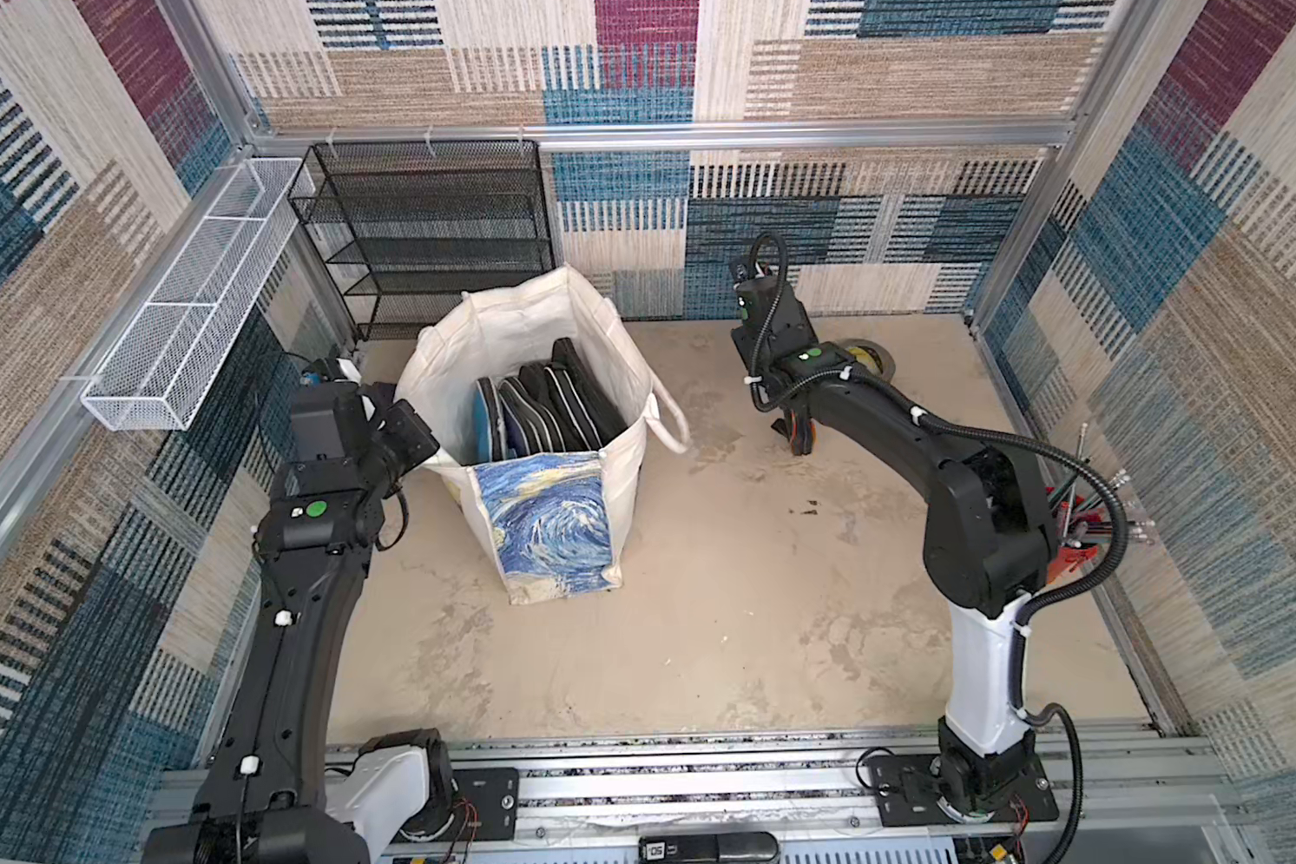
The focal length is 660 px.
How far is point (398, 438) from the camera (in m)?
0.69
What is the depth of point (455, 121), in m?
0.95
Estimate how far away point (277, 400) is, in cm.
103.9
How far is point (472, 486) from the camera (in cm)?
70.9
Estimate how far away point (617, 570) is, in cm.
92.3
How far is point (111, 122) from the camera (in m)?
0.72
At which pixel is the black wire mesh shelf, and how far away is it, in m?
(404, 227), 1.102 m
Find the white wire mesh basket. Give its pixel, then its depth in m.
(159, 372), 0.717 m
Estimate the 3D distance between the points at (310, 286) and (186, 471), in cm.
41.5
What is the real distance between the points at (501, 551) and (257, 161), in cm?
66.1
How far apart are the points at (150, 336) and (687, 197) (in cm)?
75.0
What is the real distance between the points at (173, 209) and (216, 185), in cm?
8.1
